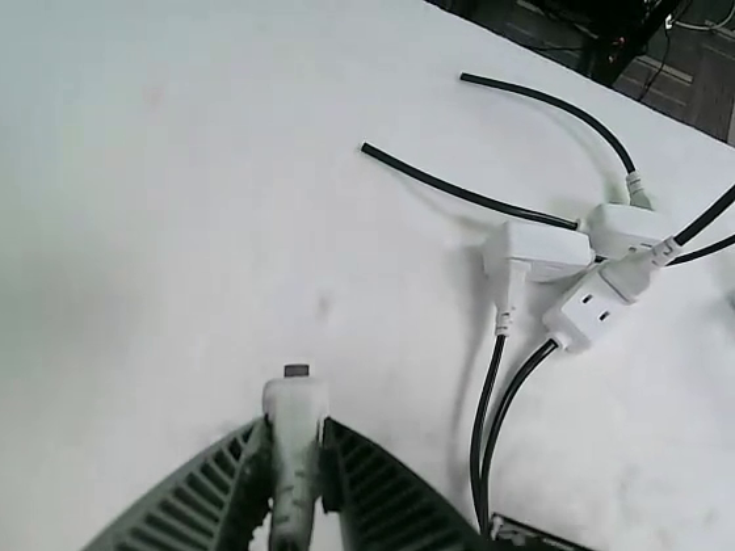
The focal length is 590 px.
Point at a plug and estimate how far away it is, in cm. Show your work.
Location: (620, 228)
Edges: (590, 237), (661, 214)
Size in pixels = √((661 - 590)² + (237 - 214)²) = 75 px
Real size ≈ 4.2 cm
Distance from the camera = focal length · real size / size in pixels = 590 · 4.2 / 75 = 33.0 cm
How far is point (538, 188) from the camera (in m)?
0.334
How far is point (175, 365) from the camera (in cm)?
28.2
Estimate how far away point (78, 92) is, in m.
0.334
